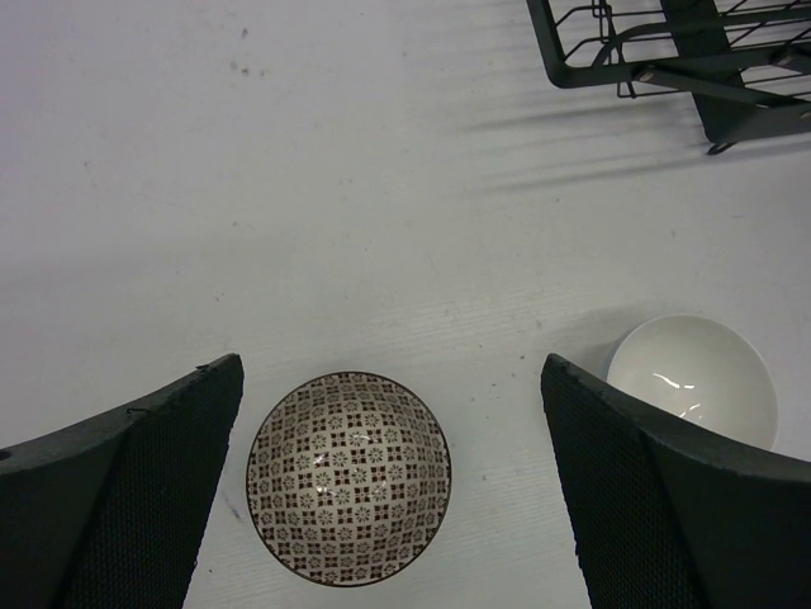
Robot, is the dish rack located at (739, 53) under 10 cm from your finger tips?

No

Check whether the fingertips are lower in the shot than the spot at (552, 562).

No.

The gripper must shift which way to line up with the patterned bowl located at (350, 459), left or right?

Easy: left.

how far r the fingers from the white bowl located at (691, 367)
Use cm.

31.0 cm in a straight line.

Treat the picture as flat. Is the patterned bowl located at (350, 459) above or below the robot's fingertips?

The patterned bowl located at (350, 459) appears below the robot's fingertips in the picture.

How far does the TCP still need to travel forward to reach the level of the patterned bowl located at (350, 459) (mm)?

About 64 mm.

